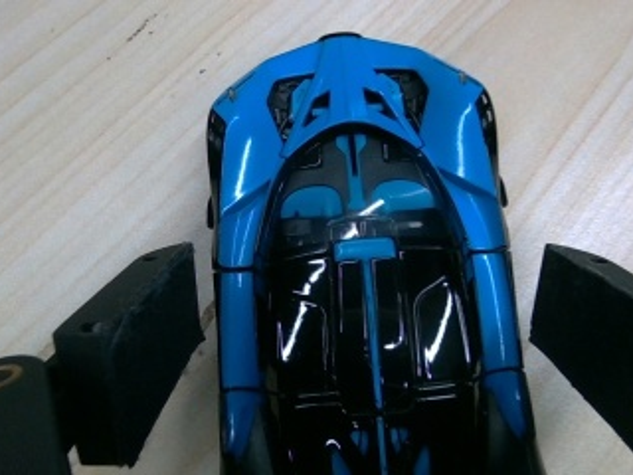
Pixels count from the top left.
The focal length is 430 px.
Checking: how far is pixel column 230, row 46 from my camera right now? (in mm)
134 mm

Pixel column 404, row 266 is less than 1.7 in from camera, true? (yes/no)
No

